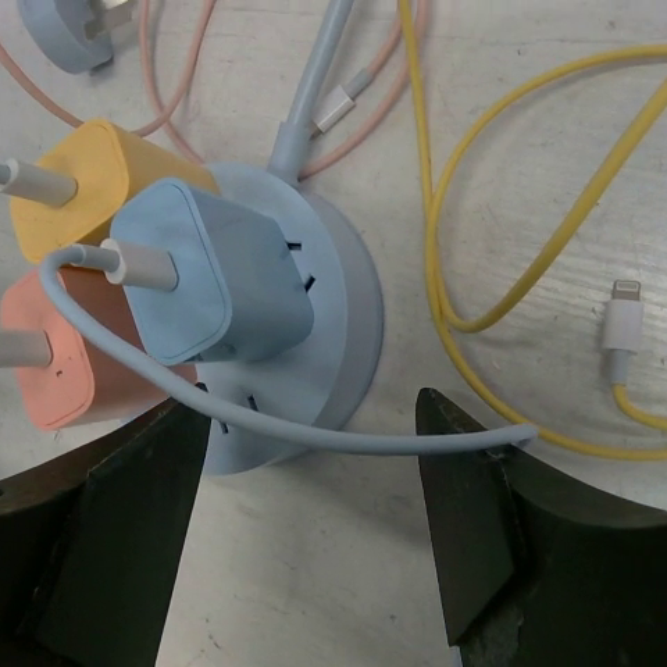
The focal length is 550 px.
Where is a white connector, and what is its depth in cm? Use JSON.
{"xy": [621, 327], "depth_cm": 14.8}
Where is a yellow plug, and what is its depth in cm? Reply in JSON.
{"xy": [113, 163], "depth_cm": 13.3}
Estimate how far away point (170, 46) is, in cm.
21.7
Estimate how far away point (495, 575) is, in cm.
7.9
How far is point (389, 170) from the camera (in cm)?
17.8
